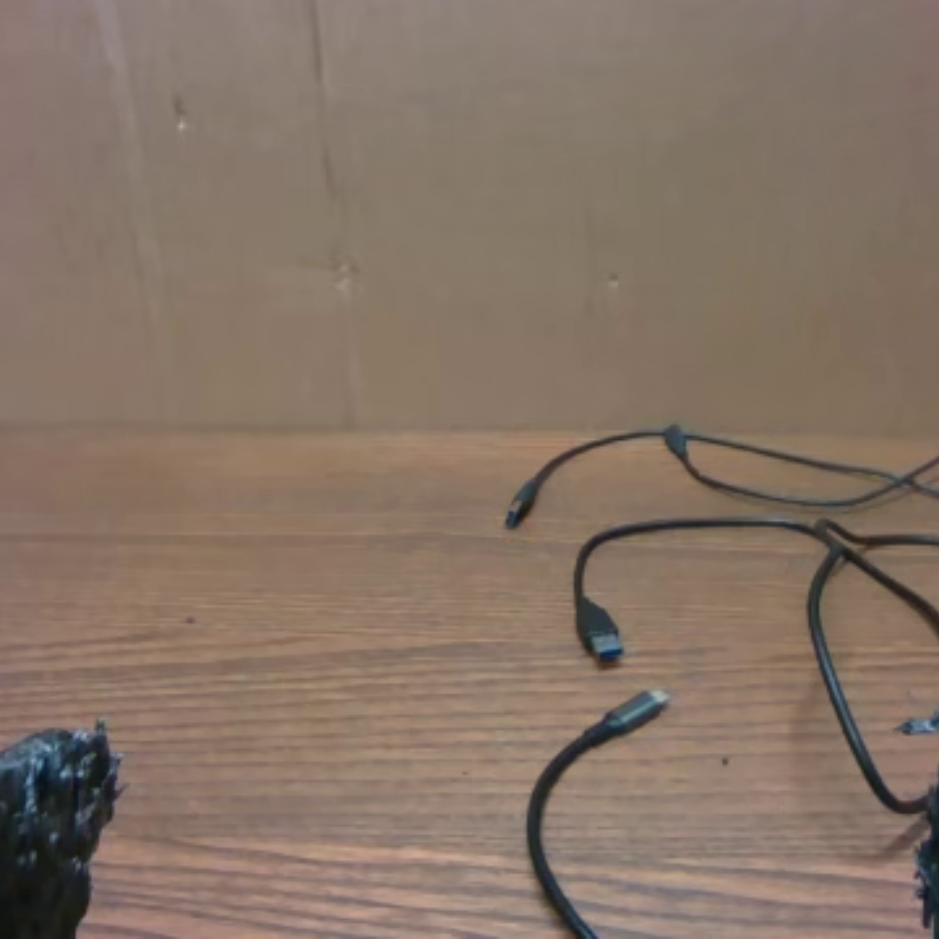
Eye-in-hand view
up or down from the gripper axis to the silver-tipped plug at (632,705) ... down
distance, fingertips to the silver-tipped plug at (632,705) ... 27.8cm
